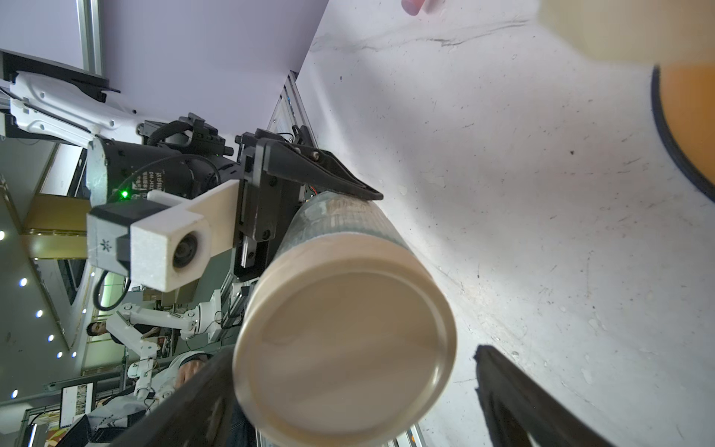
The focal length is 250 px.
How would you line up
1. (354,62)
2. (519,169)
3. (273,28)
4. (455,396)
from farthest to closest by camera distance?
(273,28), (354,62), (455,396), (519,169)

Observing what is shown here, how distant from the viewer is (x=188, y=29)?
0.551 metres

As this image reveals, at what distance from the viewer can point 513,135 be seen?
235 millimetres

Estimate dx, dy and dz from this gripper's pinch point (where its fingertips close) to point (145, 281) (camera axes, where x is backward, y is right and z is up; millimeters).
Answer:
(-27, -102, 22)

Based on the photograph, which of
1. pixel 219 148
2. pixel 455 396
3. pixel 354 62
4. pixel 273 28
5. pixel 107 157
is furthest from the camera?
pixel 273 28

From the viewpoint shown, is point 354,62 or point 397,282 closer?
point 397,282

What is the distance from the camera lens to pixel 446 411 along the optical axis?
0.265m

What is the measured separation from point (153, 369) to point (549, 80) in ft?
3.880

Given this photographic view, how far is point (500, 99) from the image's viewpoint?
246 mm

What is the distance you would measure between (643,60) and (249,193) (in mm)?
290

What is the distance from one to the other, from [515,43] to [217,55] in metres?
0.645

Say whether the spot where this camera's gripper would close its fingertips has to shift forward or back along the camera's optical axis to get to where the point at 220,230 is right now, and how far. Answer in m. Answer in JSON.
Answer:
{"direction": "forward", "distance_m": 0.084}

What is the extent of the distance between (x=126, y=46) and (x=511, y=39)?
28.56 inches

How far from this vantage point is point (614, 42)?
186mm

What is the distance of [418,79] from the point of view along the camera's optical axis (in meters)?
0.330

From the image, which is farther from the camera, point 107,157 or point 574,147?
point 574,147

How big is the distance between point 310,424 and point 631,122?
263 mm

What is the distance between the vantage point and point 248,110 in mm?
736

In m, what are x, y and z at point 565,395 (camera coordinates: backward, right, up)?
(-0.192, 0.163, -0.126)

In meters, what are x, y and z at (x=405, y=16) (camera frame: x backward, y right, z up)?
(-0.358, 0.075, 0.270)

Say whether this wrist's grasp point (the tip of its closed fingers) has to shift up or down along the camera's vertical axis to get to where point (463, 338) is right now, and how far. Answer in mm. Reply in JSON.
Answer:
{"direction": "down", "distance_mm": 64}

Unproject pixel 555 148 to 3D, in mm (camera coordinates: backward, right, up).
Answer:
(-209, 169, 55)

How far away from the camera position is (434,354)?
9.2 cm

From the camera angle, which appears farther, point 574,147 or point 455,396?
point 455,396

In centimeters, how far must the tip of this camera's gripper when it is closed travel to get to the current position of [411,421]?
3.2

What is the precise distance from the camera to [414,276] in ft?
0.273

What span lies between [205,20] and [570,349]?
0.785 meters
